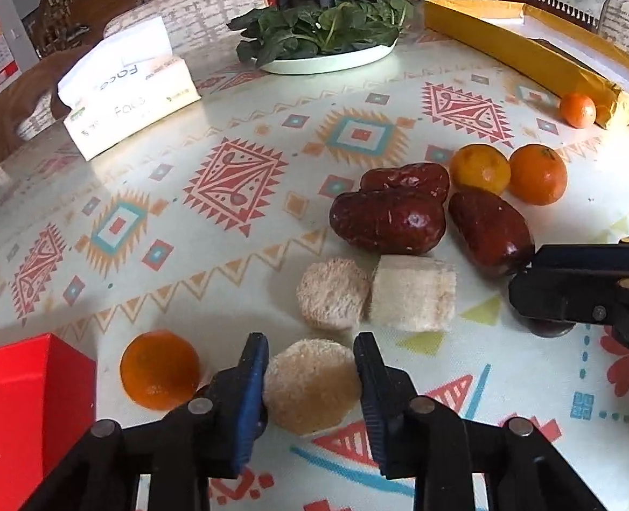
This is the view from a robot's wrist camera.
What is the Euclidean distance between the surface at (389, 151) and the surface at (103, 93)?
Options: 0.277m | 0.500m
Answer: 0.277m
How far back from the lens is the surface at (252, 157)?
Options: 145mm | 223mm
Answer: 223mm
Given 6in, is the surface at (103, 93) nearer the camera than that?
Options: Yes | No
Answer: No
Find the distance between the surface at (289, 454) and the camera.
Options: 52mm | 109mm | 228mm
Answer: 109mm
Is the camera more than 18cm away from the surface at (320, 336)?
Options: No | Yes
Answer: No
